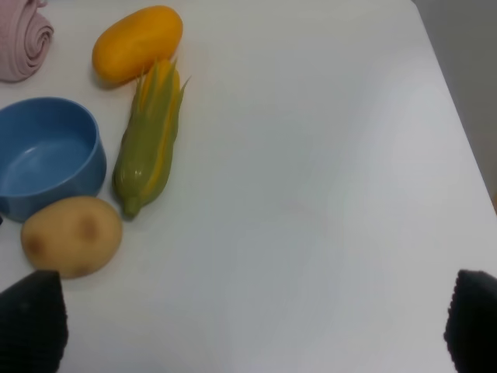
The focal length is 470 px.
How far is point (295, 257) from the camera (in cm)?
41.2
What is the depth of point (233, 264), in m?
0.408
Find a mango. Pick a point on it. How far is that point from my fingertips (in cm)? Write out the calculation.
Where the fingertips would meet: at (265, 309), depth: about 12.0 cm
Mango: at (137, 43), depth: about 51.2 cm
Forward = object depth - fingertip depth = 51.2 - 12.0 = 39.2 cm
Right of the fingertips: about -12.3 cm
Down from the fingertips: about -19.0 cm
Distance = sqrt(forward^2 + right^2 + down^2) = sqrt(39.2^2 + (-12.3)^2 + (-19.0)^2) = 45.3 cm
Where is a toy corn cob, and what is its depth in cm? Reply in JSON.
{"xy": [149, 140], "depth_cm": 43.4}
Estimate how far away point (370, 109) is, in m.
0.526
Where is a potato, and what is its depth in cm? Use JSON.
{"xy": [72, 235], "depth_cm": 35.7}
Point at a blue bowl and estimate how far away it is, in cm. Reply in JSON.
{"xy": [46, 155], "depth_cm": 47.0}
